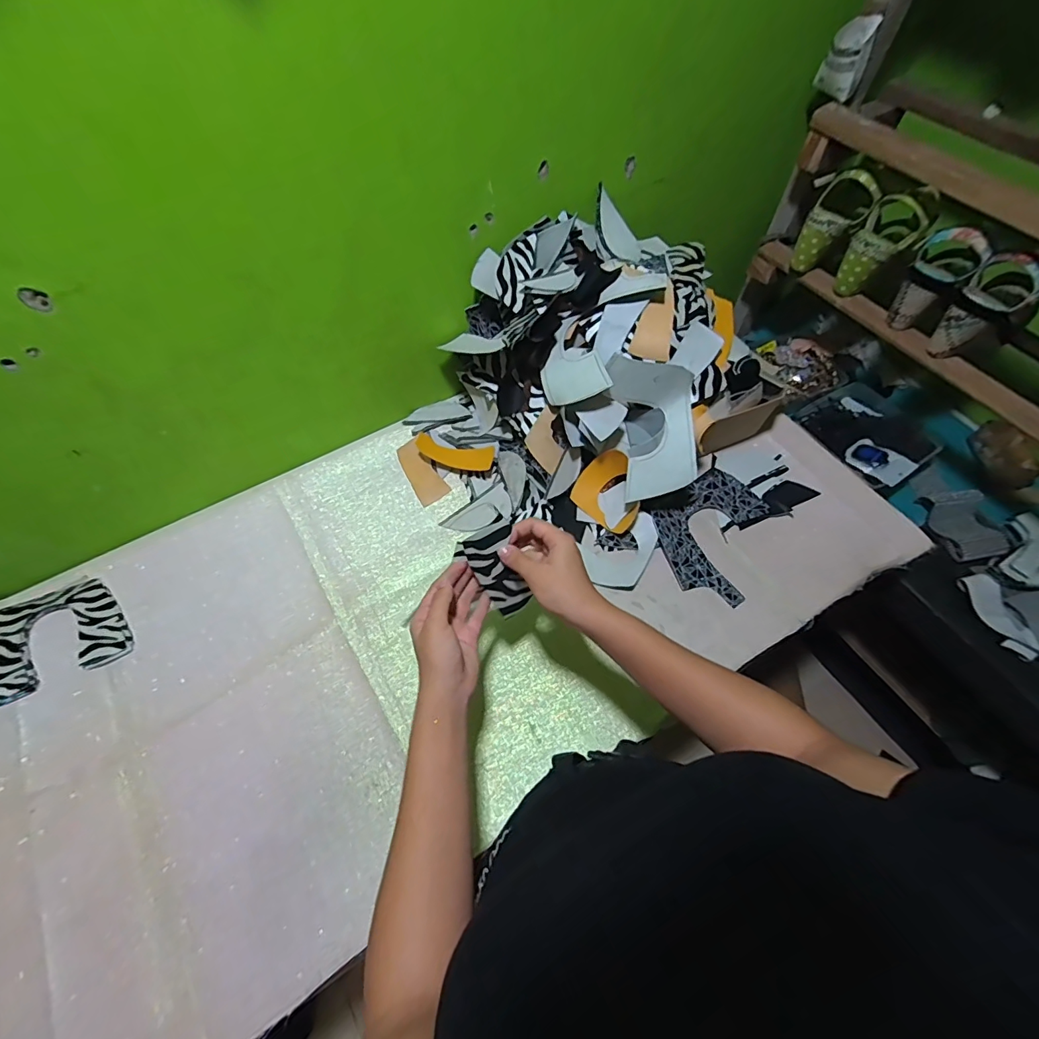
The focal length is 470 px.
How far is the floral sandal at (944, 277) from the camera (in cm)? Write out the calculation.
Opposite edges: (978, 230), (886, 322)
Real span ≈ 18.9 cm
Span in pixels = √((978 - 886)² + (322 - 230)²) = 130 px
Distance from the camera = focal length × real span / span in pixels = 470 × 18.9 / 130 = 68.3 cm
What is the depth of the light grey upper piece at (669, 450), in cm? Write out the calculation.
Opposite edges: (622, 354), (640, 501)
Real span ≈ 19.5 cm
Span in pixels = √((640 - 622)² + (501 - 354)²) = 148 px
Distance from the camera = focal length × real span / span in pixels = 470 × 19.5 / 148 = 61.9 cm
